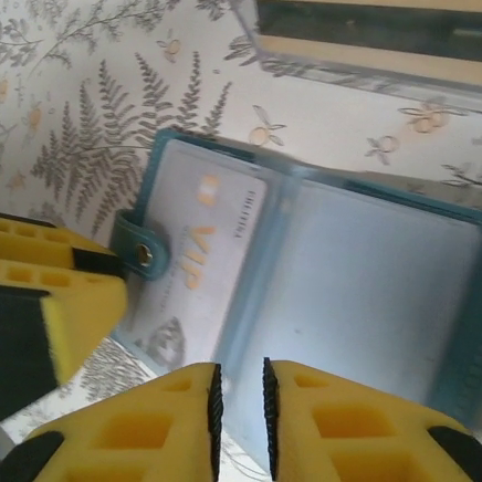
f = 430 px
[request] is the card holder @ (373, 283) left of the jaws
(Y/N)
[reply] N.
